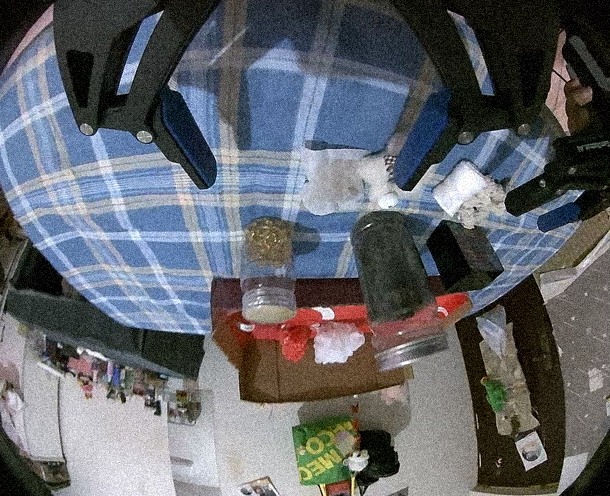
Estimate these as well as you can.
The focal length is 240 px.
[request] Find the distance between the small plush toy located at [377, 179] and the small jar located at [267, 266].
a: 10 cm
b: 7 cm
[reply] a: 10 cm
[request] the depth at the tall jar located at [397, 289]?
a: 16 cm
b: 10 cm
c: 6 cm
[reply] a: 16 cm
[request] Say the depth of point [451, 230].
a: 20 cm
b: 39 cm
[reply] a: 20 cm
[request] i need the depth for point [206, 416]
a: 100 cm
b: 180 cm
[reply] a: 100 cm
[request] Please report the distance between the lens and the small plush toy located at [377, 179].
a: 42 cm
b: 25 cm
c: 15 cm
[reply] c: 15 cm
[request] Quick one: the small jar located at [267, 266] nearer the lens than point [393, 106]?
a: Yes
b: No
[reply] b: No
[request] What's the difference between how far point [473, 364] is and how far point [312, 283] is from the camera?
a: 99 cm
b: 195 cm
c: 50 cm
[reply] a: 99 cm
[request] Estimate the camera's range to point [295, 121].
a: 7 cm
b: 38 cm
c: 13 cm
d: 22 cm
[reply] c: 13 cm
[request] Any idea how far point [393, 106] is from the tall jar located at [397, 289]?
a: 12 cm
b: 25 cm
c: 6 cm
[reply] a: 12 cm
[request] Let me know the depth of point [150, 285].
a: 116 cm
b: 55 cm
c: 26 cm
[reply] c: 26 cm
